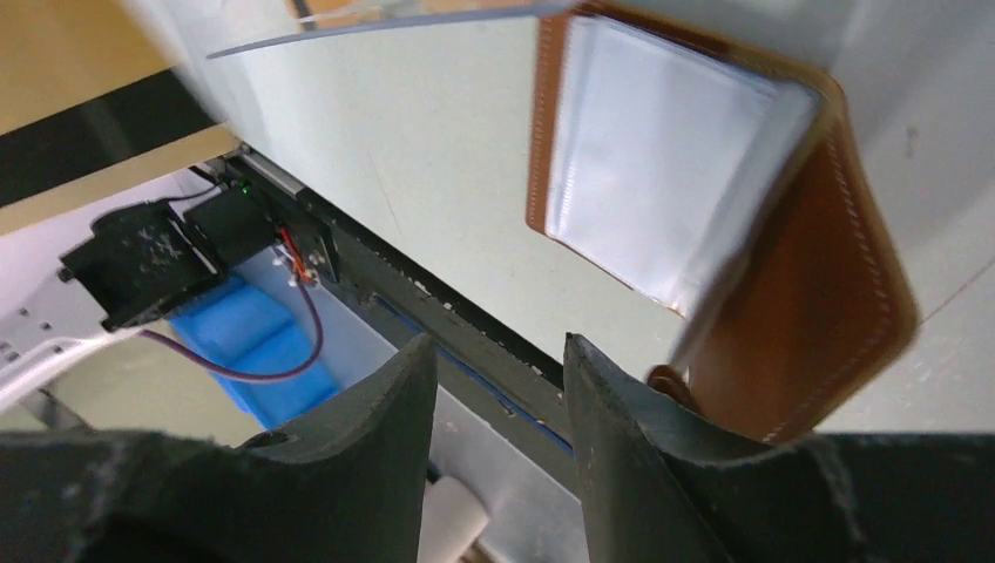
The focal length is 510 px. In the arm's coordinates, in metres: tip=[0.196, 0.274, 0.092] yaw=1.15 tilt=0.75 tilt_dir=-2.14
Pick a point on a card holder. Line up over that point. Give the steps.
Card holder: at (803, 321)
Going straight down, the gripper lands at: (632, 227)
Gap right in the picture ≈ 0.063 m
Gap up in the picture ≈ 0.015 m (measured parallel to the ground, though from here the point appears below the landing spot)
Picture right, in the arm's axes = (cos(yaw), sin(yaw)) = (cos(1.15), sin(1.15)) = (0.408, 0.913)
Picture up, in the arm's axes = (-sin(yaw), cos(yaw)) = (-0.913, 0.408)
Move = gap right * picture right + gap up * picture up = 0.063 * (0.408, 0.913) + 0.015 * (-0.913, 0.408) = (0.012, 0.064) m
Goal = tip + move = (0.196, 0.274) + (0.012, 0.064) = (0.208, 0.338) m
Length of the move = sqrt(0.012^2 + 0.064^2) = 0.065 m
Lined up to begin with (within 0.02 m)? 0.065 >= 0.02, so no
